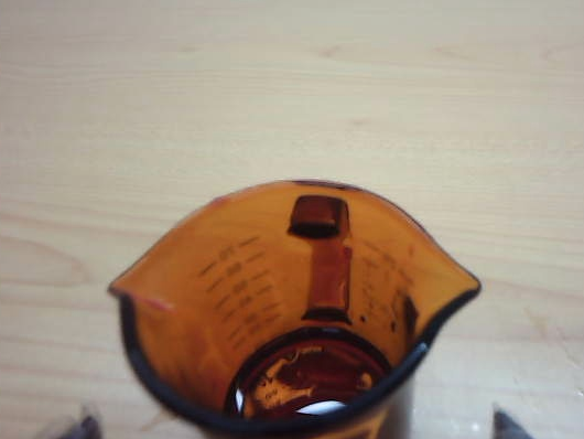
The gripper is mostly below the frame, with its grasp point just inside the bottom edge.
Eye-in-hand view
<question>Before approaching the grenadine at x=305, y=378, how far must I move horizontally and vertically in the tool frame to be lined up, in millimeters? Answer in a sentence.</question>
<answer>In the gripper's frame, pointing the fingers straight at the grenadine at x=305, y=378 calls for a shift of 2mm to the left and 30mm down.</answer>
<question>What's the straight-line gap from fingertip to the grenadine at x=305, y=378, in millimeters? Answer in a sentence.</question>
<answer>The gap between the jaw tips and the grenadine at x=305, y=378 is about 48mm.</answer>
